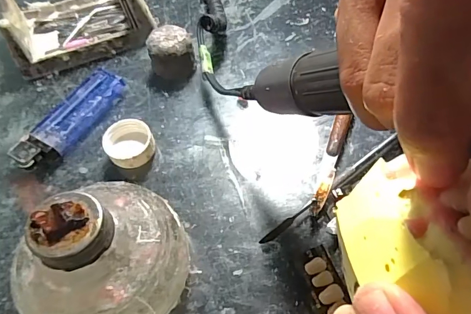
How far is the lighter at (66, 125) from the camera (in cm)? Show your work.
Endpoints: (21, 168), (120, 76)
True size ≈ 9.0 cm
Size in the image = √((120 − 21)² + (168 − 76)²) = 135 px
Focal length ≈ 400 px
Depth = focal length × true size / size in the image = 400 × 9.0 / 135 = 26.7 cm
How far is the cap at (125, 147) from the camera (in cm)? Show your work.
Endpoints: (101, 144), (155, 144)
True size ≈ 3.5 cm
Size in the image = 155 − 101 = 54 px
Depth = focal length × true size / size in the image = 400 × 3.5 / 54 = 25.9 cm
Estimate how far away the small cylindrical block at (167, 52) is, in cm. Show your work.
Endpoints: (170, 24), (170, 81)
True size ≈ 4.1 cm
Size in the image = 81 − 24 = 57 px
Depth = focal length × true size / size in the image = 400 × 4.1 / 57 = 28.8 cm
